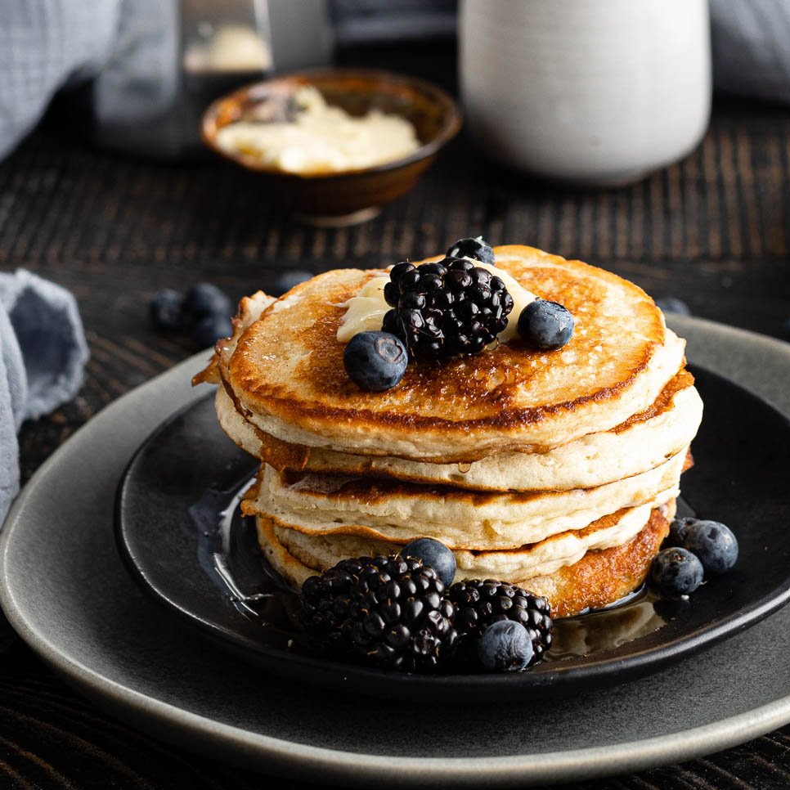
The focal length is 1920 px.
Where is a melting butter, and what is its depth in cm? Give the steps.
Location: (377, 306)
Edges: (343, 314), (534, 294)
Size in the image = √((534 − 343)² + (314 − 294)²) = 192 px
Real size ≈ 4.3 cm
Distance = focal length × real size / size in the image = 1920 × 4.3 / 192 = 43.0 cm
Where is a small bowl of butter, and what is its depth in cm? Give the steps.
Location: (333, 137)
Edges: (205, 139), (458, 129)
Size in the image = √((458 − 205)² + (139 − 129)²) = 253 px
Real size ≈ 8.9 cm
Distance = focal length × real size / size in the image = 1920 × 8.9 / 253 = 67.5 cm
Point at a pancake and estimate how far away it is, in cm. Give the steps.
Location: (452, 391)
Edges: (197, 379), (680, 359)
Size in the image = √((680 − 197)² + (379 − 359)²) = 483 px
Real size ≈ 10.6 cm
Distance = focal length × real size / size in the image = 1920 × 10.6 / 483 = 42.1 cm
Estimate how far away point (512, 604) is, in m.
0.41
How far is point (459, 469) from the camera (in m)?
0.41
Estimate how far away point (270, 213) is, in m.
0.68
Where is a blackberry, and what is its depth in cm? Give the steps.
Location: (381, 612)
Edges: (300, 597), (455, 632)
Size in the image = √((455 − 300)² + (632 − 597)²) = 159 px
Real size ≈ 3.3 cm
Distance = focal length × real size / size in the image = 1920 × 3.3 / 159 = 39.8 cm
